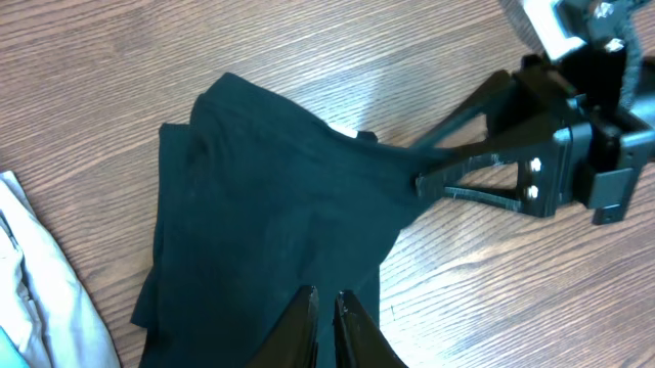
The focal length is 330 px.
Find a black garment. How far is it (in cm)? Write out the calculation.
Position in the image: (290, 202)
Edges: (159, 210), (373, 289)
Size in pixels = sqrt((373 - 159)**2 + (289 - 210)**2) = 228 px
True size ~ 20.4 cm
Depth = focal length * true size / size in pixels = 330 * 20.4 / 228 = 29.5 cm
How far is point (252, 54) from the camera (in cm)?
31.1
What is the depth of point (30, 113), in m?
0.285
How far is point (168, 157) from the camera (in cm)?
29.0
